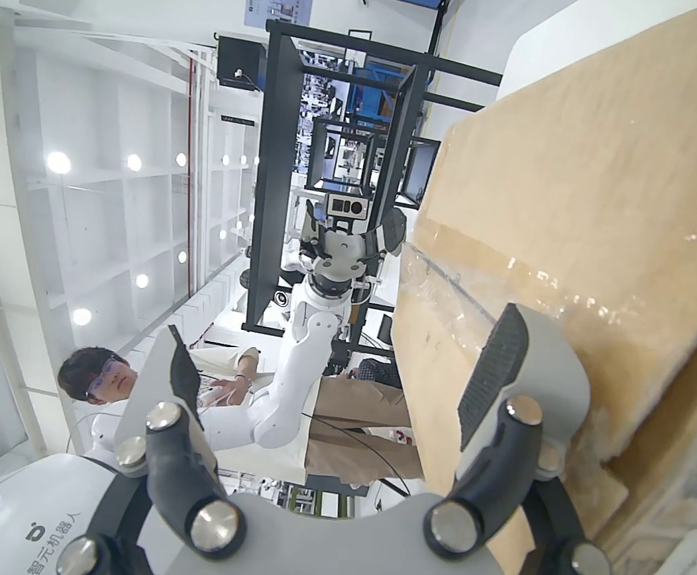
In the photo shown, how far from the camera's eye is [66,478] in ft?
1.355

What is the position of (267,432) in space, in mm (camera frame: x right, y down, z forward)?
(-165, 291, 633)

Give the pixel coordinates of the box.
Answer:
[598, 223]

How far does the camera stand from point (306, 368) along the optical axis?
57.9 cm

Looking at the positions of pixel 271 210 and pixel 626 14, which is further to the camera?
pixel 271 210

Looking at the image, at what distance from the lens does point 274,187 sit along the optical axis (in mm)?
870

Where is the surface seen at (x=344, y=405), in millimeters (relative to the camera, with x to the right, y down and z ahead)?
(-20, 371, 992)

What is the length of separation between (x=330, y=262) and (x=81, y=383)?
108.7cm

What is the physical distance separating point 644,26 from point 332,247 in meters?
0.401

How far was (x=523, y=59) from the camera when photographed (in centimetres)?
52.2

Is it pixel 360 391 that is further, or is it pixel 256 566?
pixel 360 391

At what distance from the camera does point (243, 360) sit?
1166 millimetres

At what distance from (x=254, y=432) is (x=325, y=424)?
37.4 centimetres

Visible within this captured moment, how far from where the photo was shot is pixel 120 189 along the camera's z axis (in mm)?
4315

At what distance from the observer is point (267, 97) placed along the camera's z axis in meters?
0.733

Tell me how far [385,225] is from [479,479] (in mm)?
367

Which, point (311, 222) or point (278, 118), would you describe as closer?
point (311, 222)

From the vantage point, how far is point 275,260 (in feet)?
3.466
